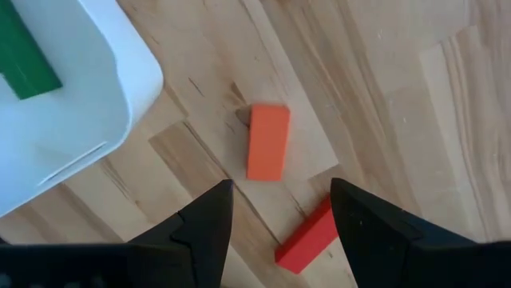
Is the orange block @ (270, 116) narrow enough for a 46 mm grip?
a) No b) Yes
b) Yes

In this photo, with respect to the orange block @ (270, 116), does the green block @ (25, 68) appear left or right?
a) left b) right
a) left

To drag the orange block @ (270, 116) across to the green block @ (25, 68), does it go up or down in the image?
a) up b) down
a) up

